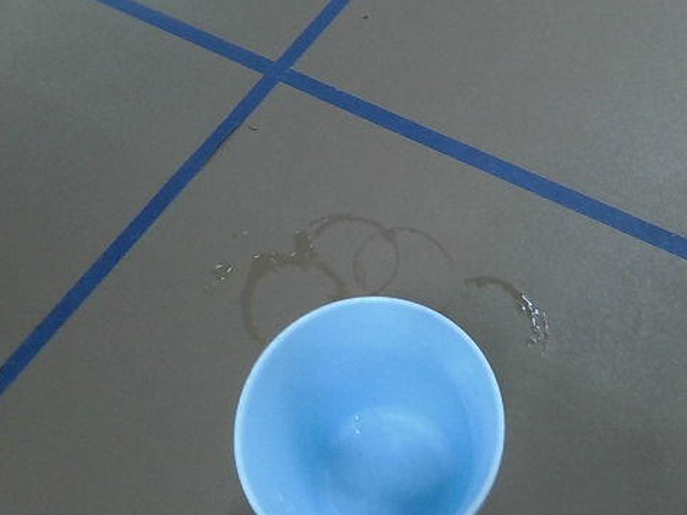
distance camera to the point at 232,26: 388 mm.
distance camera to the point at 220,287: 309 mm.
distance camera to the point at 545,362: 273 mm.
distance camera to the point at 331,463: 259 mm.
distance camera to the point at 327,360: 226 mm.
distance camera to the point at 2,512: 273 mm.
